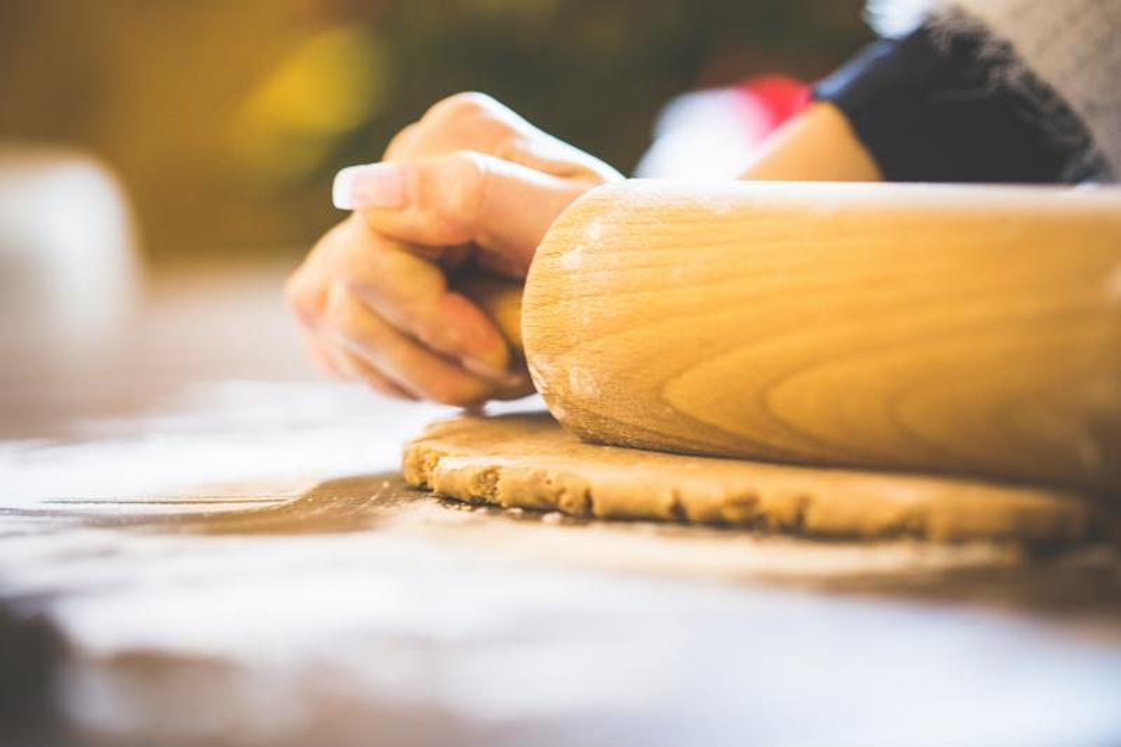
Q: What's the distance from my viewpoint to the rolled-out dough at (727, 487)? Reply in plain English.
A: Estimated at 43.7 cm.
